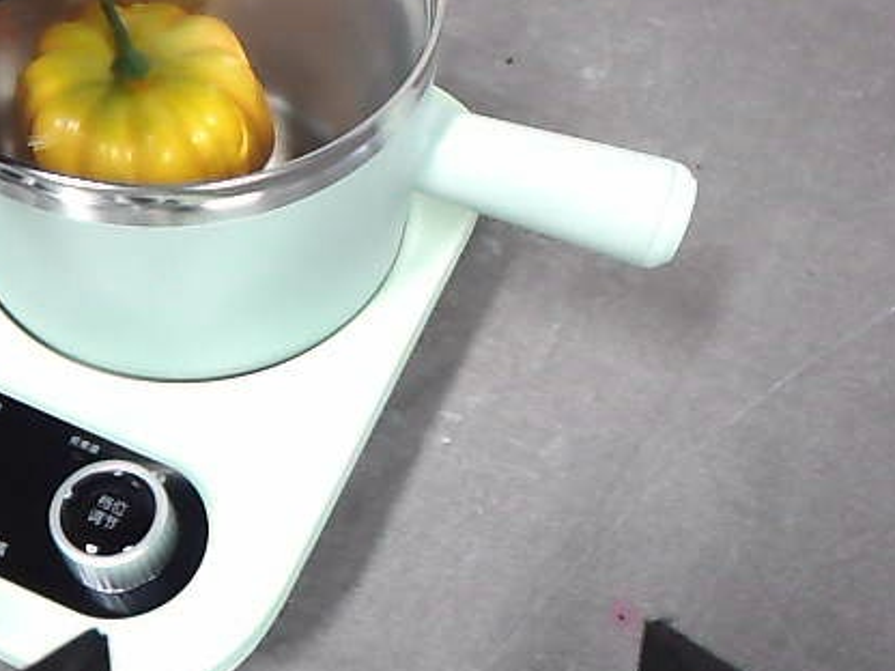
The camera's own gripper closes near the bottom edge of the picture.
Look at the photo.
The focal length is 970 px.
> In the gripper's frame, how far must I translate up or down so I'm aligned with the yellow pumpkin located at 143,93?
2.3 inches up
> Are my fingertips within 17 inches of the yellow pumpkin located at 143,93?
yes
